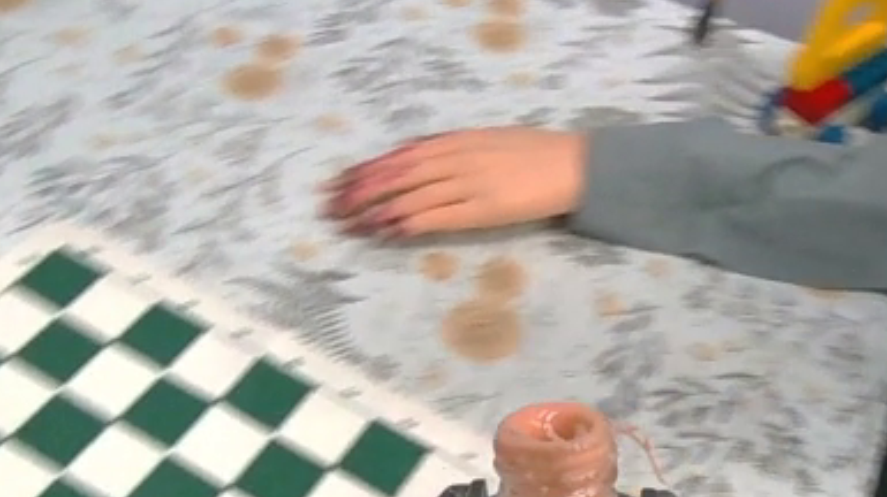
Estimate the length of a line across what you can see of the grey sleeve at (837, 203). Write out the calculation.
Physical size ≈ 9.1 cm
Edge pixels: (837, 288), (838, 146)
Size in the image = √((838 - 837)² + (288 - 146)²) = 142 px
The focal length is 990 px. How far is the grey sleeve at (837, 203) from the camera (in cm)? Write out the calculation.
Depth = focal length · physical size / size in the image = 990 · 9.1 / 142 = 63.4 cm
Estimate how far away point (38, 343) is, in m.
0.534
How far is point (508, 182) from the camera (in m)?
0.593
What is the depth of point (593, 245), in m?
0.622
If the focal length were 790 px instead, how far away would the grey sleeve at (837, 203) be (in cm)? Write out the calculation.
Depth = focal length · physical size / size in the image = 790 · 9.1 / 142 = 50.6 cm
